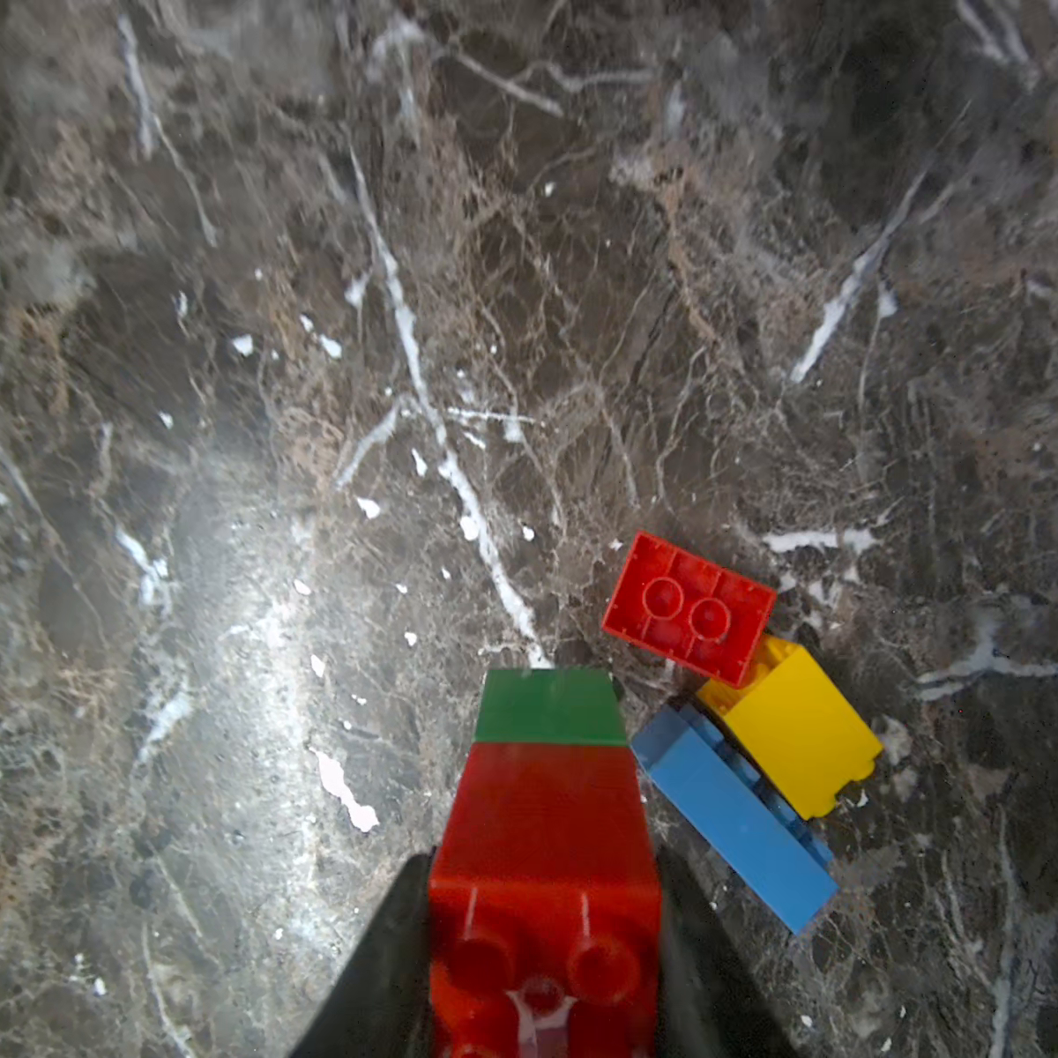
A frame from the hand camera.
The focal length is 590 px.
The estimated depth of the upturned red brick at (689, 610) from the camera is 19.0 cm.
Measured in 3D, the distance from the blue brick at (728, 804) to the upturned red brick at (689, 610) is 5.5 cm.
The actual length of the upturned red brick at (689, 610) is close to 4.8 cm.
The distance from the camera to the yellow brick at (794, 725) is 17.8 cm.
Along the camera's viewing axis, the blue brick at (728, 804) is 17.8 cm out.
